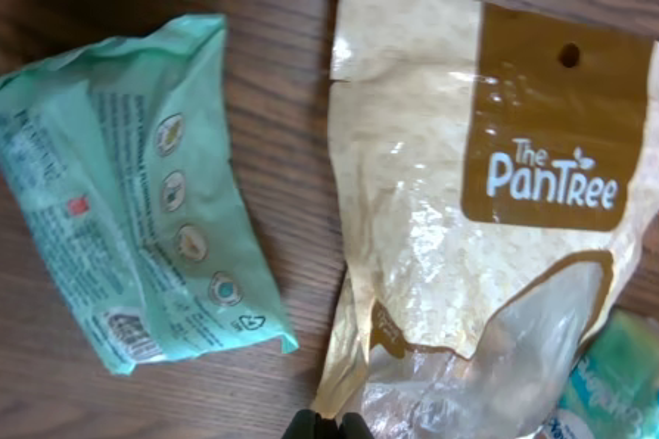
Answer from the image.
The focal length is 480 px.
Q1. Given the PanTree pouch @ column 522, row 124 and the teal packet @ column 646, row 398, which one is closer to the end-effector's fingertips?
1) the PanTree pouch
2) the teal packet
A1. 1

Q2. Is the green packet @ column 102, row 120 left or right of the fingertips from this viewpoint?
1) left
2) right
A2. 1

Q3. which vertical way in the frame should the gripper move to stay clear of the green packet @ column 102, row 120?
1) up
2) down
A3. 2

